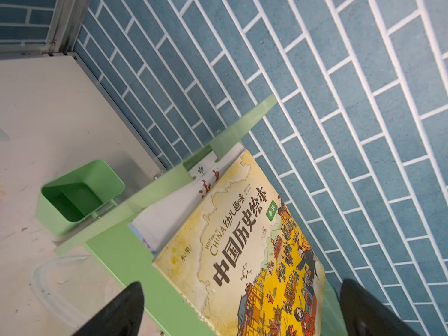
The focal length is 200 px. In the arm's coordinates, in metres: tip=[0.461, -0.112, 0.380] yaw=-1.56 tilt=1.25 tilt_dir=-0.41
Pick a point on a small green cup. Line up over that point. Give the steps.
Small green cup: at (79, 194)
Where the gripper would land: (41, 308)
Offset right in the image: about -0.016 m, ignoring height (the point only appears right of the landing spot because of the viewpoint)
Offset up in the image: about 0.159 m
Image right, in the arm's axes = (cos(yaw), sin(yaw)) = (cos(-1.56), sin(-1.56)) = (0.011, -1.000)
Image up, in the arm's axes = (-sin(yaw), cos(yaw)) = (1.000, 0.011)
Move = offset right * image right + offset up * image up = -0.016 * (0.011, -1.000) + 0.159 * (1.000, 0.011) = (0.159, 0.018) m
Goal = tip + move = (0.461, -0.112) + (0.159, 0.018) = (0.620, -0.094) m
Length of the move = sqrt(0.159^2 + 0.018^2) = 0.160 m
Lined up before moving (within 0.02 m)? 0.160 >= 0.02, so no
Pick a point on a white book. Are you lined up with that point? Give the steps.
White book: at (173, 213)
Where the gripper would land: (41, 308)
Offset right in the image: about 0.010 m
Offset up in the image: about 0.061 m
Image right, in the arm's axes = (cos(yaw), sin(yaw)) = (cos(-1.56), sin(-1.56)) = (0.011, -1.000)
Image up, in the arm's axes = (-sin(yaw), cos(yaw)) = (1.000, 0.011)
Move = offset right * image right + offset up * image up = 0.010 * (0.011, -1.000) + 0.061 * (1.000, 0.011) = (0.061, -0.009) m
Goal = tip + move = (0.461, -0.112) + (0.061, -0.009) = (0.522, -0.121) m
Length of the move = sqrt(0.061^2 + (-0.009)^2) = 0.062 m
Lined up (within 0.02 m)? 0.062 >= 0.02, so no
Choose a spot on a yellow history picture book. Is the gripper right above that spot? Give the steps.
Yellow history picture book: at (256, 257)
Where the gripper would land: (41, 308)
Offset right in the image: about 0.126 m
Offset up in the image: about 0.045 m
Image right, in the arm's axes = (cos(yaw), sin(yaw)) = (cos(-1.56), sin(-1.56)) = (0.011, -1.000)
Image up, in the arm's axes = (-sin(yaw), cos(yaw)) = (1.000, 0.011)
Move = offset right * image right + offset up * image up = 0.126 * (0.011, -1.000) + 0.045 * (1.000, 0.011) = (0.046, -0.126) m
Goal = tip + move = (0.461, -0.112) + (0.046, -0.126) = (0.507, -0.238) m
Length of the move = sqrt(0.046^2 + (-0.126)^2) = 0.134 m
Lined up (within 0.02 m)? 0.134 >= 0.02, so no
